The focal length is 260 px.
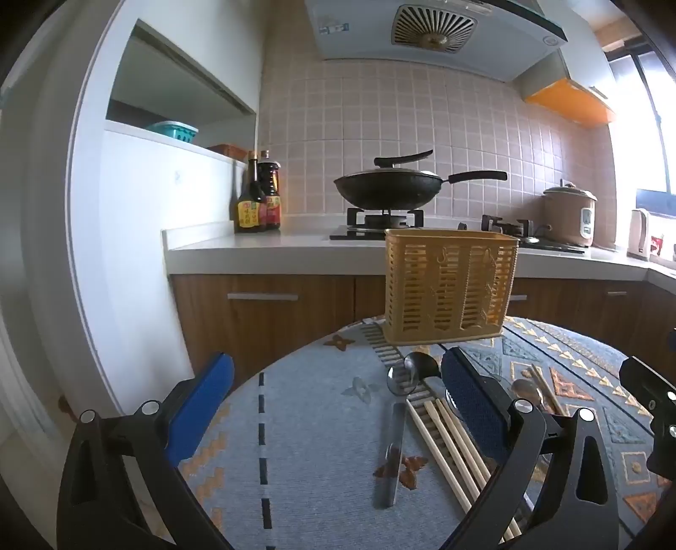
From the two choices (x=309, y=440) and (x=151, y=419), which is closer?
(x=151, y=419)

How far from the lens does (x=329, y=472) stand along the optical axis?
0.156 metres

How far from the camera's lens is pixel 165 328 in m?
0.460

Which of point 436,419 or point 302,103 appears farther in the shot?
point 302,103

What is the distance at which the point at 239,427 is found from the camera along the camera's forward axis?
19.7 centimetres

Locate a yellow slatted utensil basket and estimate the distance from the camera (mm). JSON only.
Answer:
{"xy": [450, 288], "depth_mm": 305}

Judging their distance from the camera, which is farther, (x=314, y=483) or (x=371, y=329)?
(x=371, y=329)

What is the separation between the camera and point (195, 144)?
0.910 meters

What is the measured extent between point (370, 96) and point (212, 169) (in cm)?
69.0

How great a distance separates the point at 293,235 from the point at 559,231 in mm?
1053

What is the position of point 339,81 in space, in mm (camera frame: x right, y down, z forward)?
(7, -819, 844)

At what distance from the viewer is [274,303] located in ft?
1.582

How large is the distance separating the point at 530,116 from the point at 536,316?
1047 mm

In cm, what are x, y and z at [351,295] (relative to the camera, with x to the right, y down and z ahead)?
(2.5, 2.5, 47.1)

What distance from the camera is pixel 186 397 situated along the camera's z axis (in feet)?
0.231

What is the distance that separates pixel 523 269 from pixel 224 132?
1140mm

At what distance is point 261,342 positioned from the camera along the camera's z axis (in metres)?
0.509

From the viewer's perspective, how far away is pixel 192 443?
6.5 centimetres
